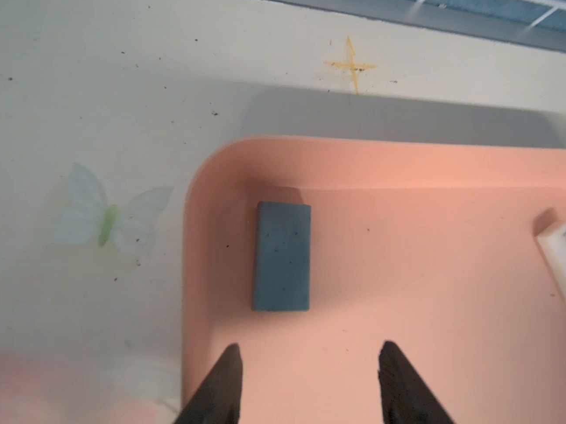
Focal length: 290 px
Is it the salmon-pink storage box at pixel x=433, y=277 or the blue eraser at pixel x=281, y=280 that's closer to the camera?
the blue eraser
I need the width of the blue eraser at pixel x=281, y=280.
2.4 cm
